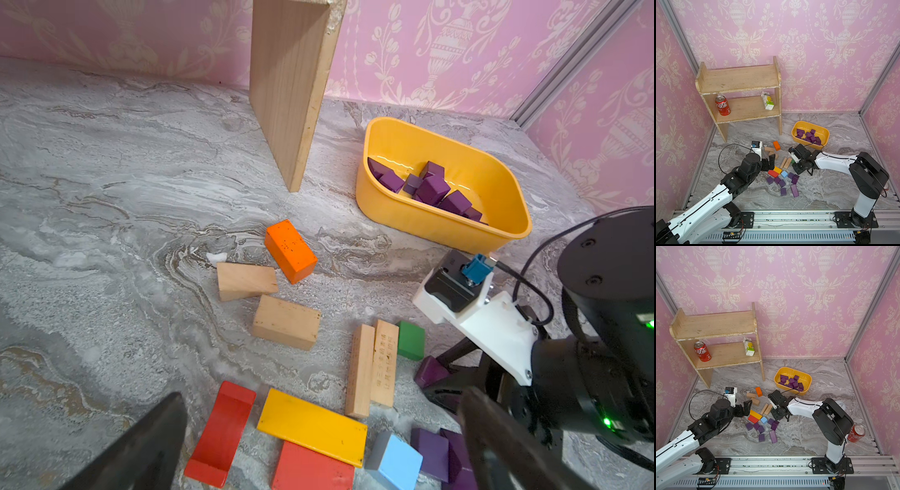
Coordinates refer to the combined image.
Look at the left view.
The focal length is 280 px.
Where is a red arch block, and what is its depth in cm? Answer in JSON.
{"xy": [223, 435], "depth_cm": 21.4}
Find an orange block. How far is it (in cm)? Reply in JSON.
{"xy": [289, 251], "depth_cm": 29.8}
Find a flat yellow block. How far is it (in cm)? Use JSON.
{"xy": [312, 420], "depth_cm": 23.3}
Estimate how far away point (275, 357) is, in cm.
26.6
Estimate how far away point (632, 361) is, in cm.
13.6
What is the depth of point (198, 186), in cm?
34.8
